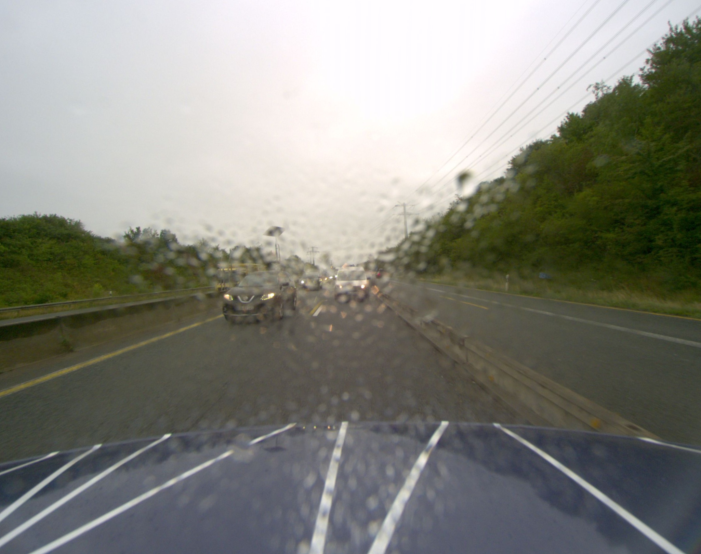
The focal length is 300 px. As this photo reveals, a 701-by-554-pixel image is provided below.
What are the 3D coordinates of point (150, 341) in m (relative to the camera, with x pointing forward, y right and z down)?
(7.74, -5.31, 1.71)

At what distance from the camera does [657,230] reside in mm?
12283

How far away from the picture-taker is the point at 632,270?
13253 millimetres

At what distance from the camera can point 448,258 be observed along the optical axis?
34182mm

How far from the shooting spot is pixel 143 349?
6.89m

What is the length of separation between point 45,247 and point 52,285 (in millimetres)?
6430

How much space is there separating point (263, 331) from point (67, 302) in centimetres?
2710

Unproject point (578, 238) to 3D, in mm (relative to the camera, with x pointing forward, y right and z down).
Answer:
(16077, 12203, -2040)

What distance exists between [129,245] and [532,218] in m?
54.9

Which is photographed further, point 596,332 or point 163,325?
point 163,325

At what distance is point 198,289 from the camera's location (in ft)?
156

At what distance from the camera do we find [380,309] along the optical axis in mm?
12592

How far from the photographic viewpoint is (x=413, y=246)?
65.5 meters

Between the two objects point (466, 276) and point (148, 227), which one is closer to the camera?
point (466, 276)

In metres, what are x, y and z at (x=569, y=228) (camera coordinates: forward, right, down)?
(16.69, 12.16, -2.72)

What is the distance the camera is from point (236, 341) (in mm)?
7439

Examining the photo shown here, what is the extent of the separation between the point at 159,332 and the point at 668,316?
1516cm

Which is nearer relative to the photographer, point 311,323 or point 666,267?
point 311,323

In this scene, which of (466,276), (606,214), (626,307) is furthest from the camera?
(466,276)

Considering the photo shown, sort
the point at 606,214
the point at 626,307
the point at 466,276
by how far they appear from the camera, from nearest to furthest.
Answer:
the point at 626,307 < the point at 606,214 < the point at 466,276

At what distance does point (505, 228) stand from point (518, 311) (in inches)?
566

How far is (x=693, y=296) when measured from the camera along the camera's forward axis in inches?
412

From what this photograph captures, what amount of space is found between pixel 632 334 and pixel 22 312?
34.4 m
